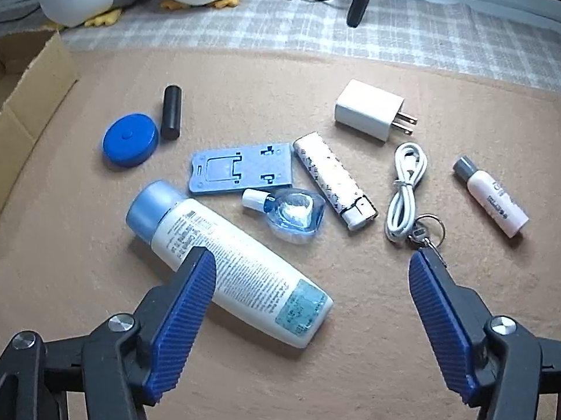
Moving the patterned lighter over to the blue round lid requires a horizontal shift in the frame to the left.
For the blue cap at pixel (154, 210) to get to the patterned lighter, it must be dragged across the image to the right.
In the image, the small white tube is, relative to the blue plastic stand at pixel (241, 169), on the right.
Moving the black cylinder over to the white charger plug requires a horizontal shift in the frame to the right.
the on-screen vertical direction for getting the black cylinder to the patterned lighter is down
